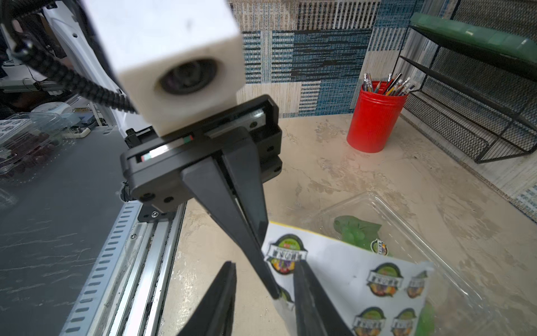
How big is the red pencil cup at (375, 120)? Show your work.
True span ~ 15.0 cm
Opposite edges: (366, 152), (383, 95)
Span in pixels = sqrt((383 - 366)**2 + (152 - 95)**2) = 59 px
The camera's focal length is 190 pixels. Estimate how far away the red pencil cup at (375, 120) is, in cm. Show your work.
Distance = focal length * true span / span in pixels = 190 * 15.0 / 59 = 48.3 cm
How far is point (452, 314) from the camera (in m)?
0.28
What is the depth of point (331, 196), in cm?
43.5
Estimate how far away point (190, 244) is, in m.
0.36
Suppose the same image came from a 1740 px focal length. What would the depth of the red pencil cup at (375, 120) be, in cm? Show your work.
Distance = focal length * true span / span in pixels = 1740 * 15.0 / 59 = 442.4 cm
